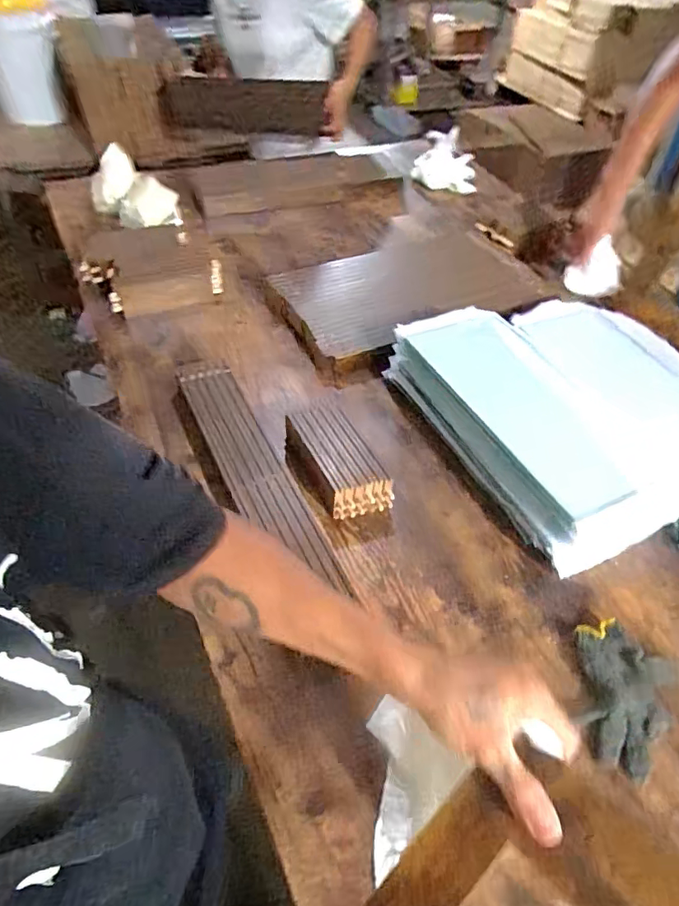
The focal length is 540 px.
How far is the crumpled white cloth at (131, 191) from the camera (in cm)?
130.3
